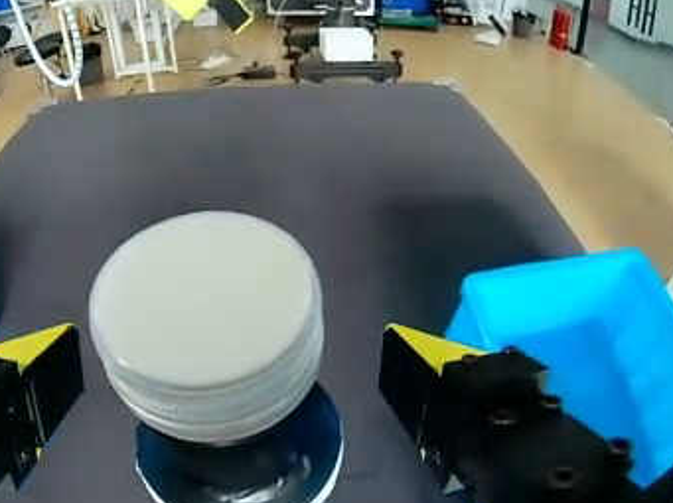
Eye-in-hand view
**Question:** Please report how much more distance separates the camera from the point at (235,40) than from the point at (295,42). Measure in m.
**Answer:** 0.4 metres

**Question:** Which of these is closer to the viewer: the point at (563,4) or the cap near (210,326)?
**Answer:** the cap near (210,326)

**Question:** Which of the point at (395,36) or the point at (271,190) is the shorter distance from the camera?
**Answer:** the point at (271,190)

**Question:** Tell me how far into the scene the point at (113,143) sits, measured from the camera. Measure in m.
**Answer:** 0.5 metres

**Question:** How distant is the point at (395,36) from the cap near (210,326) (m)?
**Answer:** 3.6 metres

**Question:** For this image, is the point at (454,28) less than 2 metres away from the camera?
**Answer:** nope

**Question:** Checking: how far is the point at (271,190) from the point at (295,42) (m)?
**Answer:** 2.5 metres

